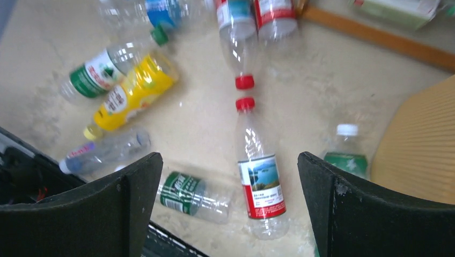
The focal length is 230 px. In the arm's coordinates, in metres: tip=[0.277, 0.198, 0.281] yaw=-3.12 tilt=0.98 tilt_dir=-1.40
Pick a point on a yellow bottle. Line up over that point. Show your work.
Yellow bottle: at (152, 77)
Spot straight below the gripper: (260, 151)
Error right in the picture ≈ -0.176 m
Error up in the picture ≈ 0.123 m
Picture right, in the arm's axes = (cos(yaw), sin(yaw)) = (cos(-3.12), sin(-3.12)) = (-1.000, -0.022)
Picture up, in the arm's axes = (-sin(yaw), cos(yaw)) = (0.022, -1.000)
Move = error right × picture right + error up × picture up = -0.176 × (-1.000, -0.022) + 0.123 × (0.022, -1.000) = (0.179, -0.119) m
Target = tip + move = (0.277, 0.198) + (0.179, -0.119) = (0.456, 0.079) m
Distance to move = √(0.179² + (-0.119)²) = 0.215 m
Lined up to begin with (within 0.02 m)? 0.215 ≥ 0.02, so no
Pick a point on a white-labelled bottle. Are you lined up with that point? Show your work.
White-labelled bottle: at (258, 168)
Spot straight below the gripper: (260, 151)
Error right in the picture ≈ -0.003 m
Error up in the picture ≈ -0.027 m
Picture right, in the arm's axes = (cos(yaw), sin(yaw)) = (cos(-3.12), sin(-3.12)) = (-1.000, -0.022)
Picture up, in the arm's axes = (-sin(yaw), cos(yaw)) = (0.022, -1.000)
Move = error right × picture right + error up × picture up = -0.003 × (-1.000, -0.022) + (-0.027) × (0.022, -1.000) = (0.002, 0.027) m
Target = tip + move = (0.277, 0.198) + (0.002, 0.027) = (0.279, 0.225) m
Distance to move = √(0.002² + 0.027²) = 0.027 m
Lined up (within 0.02 m)? 0.027 ≥ 0.02, so no
